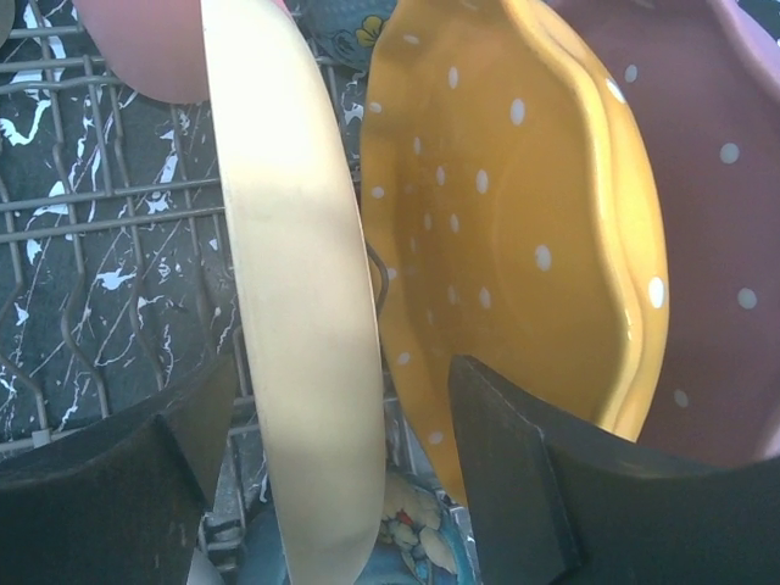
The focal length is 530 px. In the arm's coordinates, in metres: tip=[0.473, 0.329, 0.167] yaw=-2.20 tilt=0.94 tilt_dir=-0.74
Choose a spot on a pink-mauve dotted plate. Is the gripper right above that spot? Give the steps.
Pink-mauve dotted plate: pixel (757, 244)
Spot straight below the gripper: (320, 360)
Error right in the picture ≈ 0.114 m
Error up in the picture ≈ 0.030 m
Picture right, in the arm's axes = (cos(yaw), sin(yaw)) = (cos(-2.20), sin(-2.20)) = (-0.589, -0.808)
Picture up, in the arm's axes = (-sin(yaw), cos(yaw)) = (0.808, -0.589)
Move = error right · picture right + error up · picture up = 0.114 · (-0.589, -0.808) + 0.030 · (0.808, -0.589) = (-0.043, -0.110) m
Target = tip + move = (0.473, 0.329) + (-0.043, -0.110) = (0.430, 0.219) m
Distance to move = √((-0.043)² + (-0.110)²) = 0.118 m
Lined up (within 0.02 m)? 0.118 ≥ 0.02, so no
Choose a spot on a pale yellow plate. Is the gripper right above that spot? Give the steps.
Pale yellow plate: pixel (301, 305)
Spot straight below the gripper: (320, 360)
Error right in the picture ≈ -0.009 m
Error up in the picture ≈ 0.014 m
Picture right, in the arm's axes = (cos(yaw), sin(yaw)) = (cos(-2.20), sin(-2.20)) = (-0.589, -0.808)
Picture up, in the arm's axes = (-sin(yaw), cos(yaw)) = (0.808, -0.589)
Move = error right · picture right + error up · picture up = -0.009 · (-0.589, -0.808) + 0.014 · (0.808, -0.589) = (0.017, -0.001) m
Target = tip + move = (0.473, 0.329) + (0.017, -0.001) = (0.490, 0.328) m
Distance to move = √(0.017² + (-0.001)²) = 0.017 m
Lined up (within 0.02 m)? 0.017 < 0.02, so yes
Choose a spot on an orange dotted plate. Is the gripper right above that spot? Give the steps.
Orange dotted plate: pixel (489, 206)
Spot straight below the gripper: (320, 360)
Error right in the picture ≈ 0.060 m
Error up in the picture ≈ 0.050 m
Picture right, in the arm's axes = (cos(yaw), sin(yaw)) = (cos(-2.20), sin(-2.20)) = (-0.589, -0.808)
Picture up, in the arm's axes = (-sin(yaw), cos(yaw)) = (0.808, -0.589)
Move = error right · picture right + error up · picture up = 0.060 · (-0.589, -0.808) + 0.050 · (0.808, -0.589) = (0.005, -0.078) m
Target = tip + move = (0.473, 0.329) + (0.005, -0.078) = (0.478, 0.251) m
Distance to move = √(0.005² + (-0.078)²) = 0.078 m
Lined up (within 0.02 m)? 0.078 ≥ 0.02, so no
